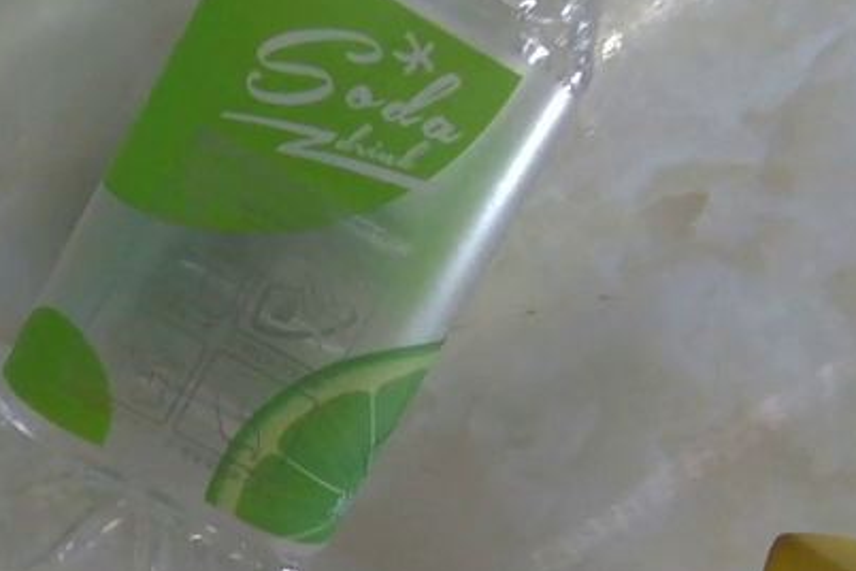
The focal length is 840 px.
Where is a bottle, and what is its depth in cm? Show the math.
Pixel: (335, 148)
Edge pixels: (166, 64), (496, 241)
Size in the image = sqrt((496 - 166)**2 + (241 - 64)**2) = 374 px
Actual size ~ 5.1 cm
Distance from the camera = focal length * actual size / size in the image = 840 * 5.1 / 374 = 11.5 cm
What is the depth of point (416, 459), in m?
0.176
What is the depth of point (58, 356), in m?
0.113
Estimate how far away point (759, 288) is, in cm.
17.4
